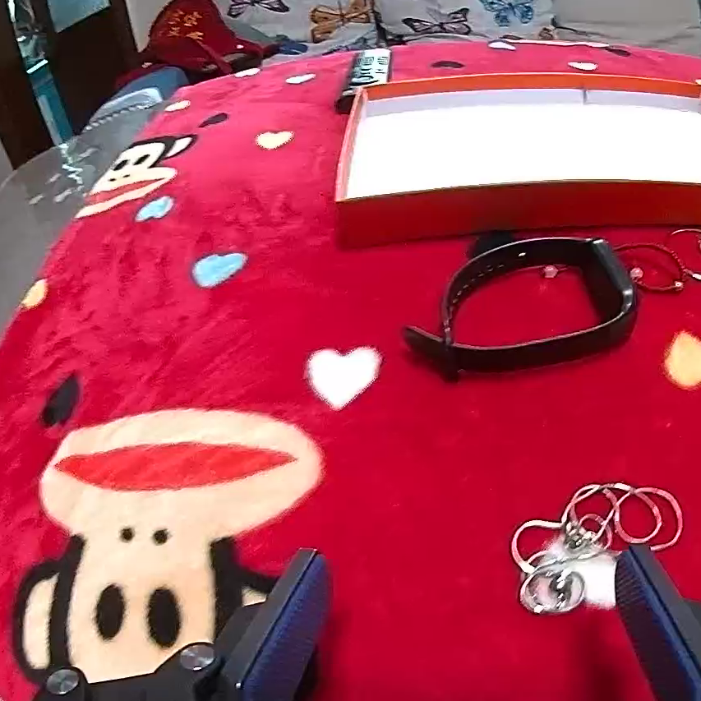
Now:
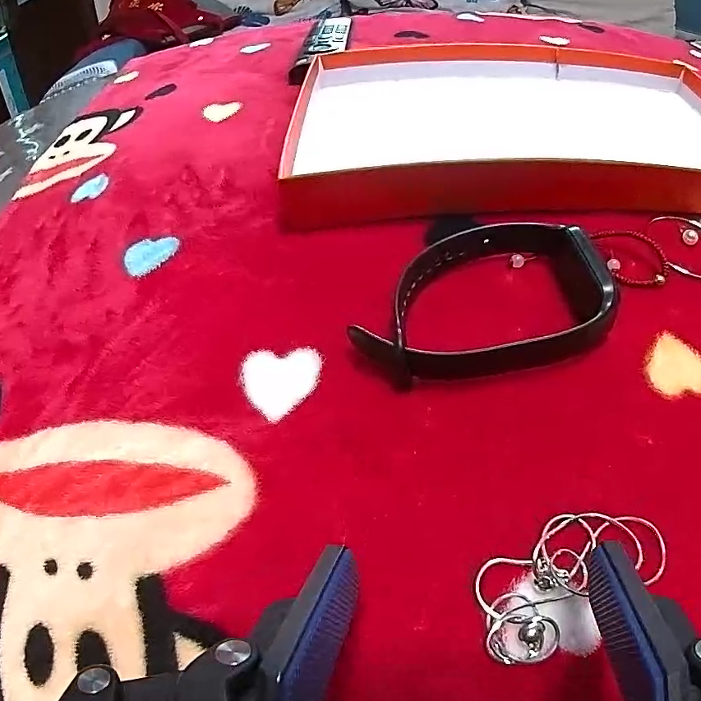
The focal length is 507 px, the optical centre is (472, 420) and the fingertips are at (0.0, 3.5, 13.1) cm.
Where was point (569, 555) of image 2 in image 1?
[594, 520]
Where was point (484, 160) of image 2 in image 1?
[520, 183]
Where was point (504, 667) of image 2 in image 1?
[536, 617]
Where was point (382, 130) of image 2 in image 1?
[426, 156]
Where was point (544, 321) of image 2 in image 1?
[573, 322]
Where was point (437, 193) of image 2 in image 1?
[478, 213]
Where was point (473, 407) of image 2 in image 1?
[512, 395]
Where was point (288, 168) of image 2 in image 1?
[343, 191]
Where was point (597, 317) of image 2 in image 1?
[618, 317]
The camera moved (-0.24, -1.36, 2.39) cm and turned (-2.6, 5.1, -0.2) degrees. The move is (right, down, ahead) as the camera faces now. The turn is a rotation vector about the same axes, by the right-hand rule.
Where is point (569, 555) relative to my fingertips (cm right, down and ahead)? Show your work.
Same point in image 1: (594, 520)
Lens distortion: small
Corrected for the turn = (594, 520) rotated by (2.6, -5.1, 0.2) degrees = (546, 495)
Shift in y = 495 - 555 = -60 px
Pixels from centre = 495 - 420 = 75 px
Depth = (focal length * move down - pixels from centre * move ahead) / shift = (507 * (-1.36) - 75 * 2.39) / (-60) = (-689.52 - 179.25) / (-60) = -868.77 / (-60) = 14.5 cm
Right of the camera: about 2.9 cm
Down from the camera: about 4.0 cm
Offset = (right, down, depth) - fingertips = (2.9, 4.0, 14.5) - (0.0, 3.5, 13.1) = (2.9, 0.5, 1.4) cm
Between the fingers? maybe
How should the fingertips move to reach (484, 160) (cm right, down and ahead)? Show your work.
Same point in image 1: (520, 183)
Lens distortion: too large to triangulate
Depth by eye: about 20.0 cm
Right of the camera: about 0.5 cm
Down from the camera: about -11.3 cm
Offset = (right, down, depth) - fingertips = (0.5, -11.3, 20.0) - (0.0, 3.5, 13.1) = (0.5, -14.8, 6.9) cm
Between the fingers? no
